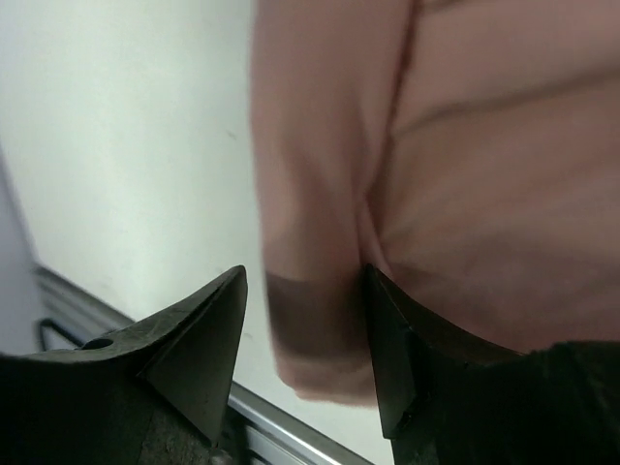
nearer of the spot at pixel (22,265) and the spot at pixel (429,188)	the spot at pixel (429,188)
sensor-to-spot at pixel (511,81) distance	4.0 inches
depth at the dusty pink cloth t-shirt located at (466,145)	4.5 inches
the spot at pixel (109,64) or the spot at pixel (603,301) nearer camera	the spot at pixel (603,301)
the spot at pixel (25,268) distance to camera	19.1 inches
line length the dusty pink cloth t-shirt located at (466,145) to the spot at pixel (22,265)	22.2 inches
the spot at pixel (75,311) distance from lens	16.9 inches
